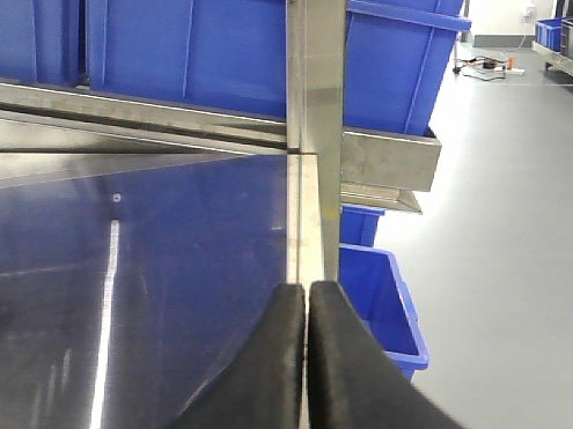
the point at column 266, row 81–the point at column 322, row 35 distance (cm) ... 14
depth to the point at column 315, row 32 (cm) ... 61
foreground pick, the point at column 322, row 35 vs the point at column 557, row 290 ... point at column 322, row 35
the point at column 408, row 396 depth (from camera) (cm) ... 8
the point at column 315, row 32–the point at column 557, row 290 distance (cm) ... 152
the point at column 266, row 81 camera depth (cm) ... 72
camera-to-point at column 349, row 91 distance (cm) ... 73
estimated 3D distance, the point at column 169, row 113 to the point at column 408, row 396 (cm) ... 66
